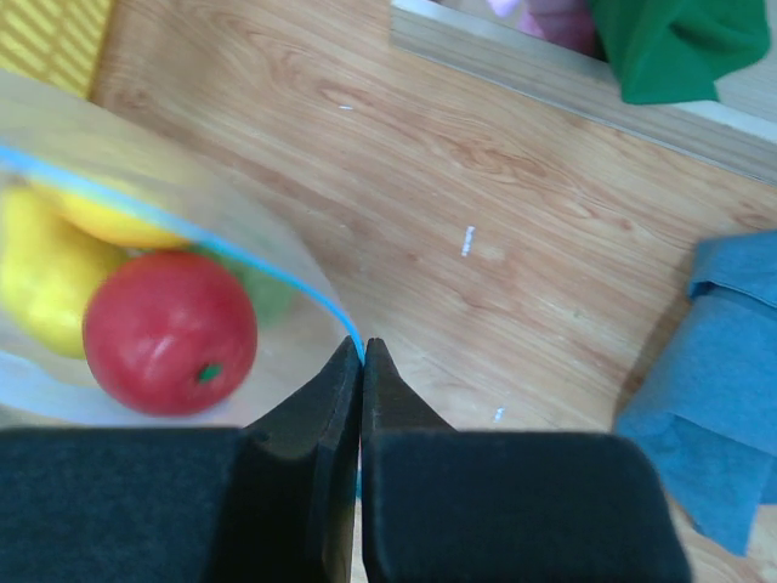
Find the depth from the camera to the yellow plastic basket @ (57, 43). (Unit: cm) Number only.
34.4
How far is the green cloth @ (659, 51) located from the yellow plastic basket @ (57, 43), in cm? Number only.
44.7
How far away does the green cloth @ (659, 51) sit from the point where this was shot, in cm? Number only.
35.0
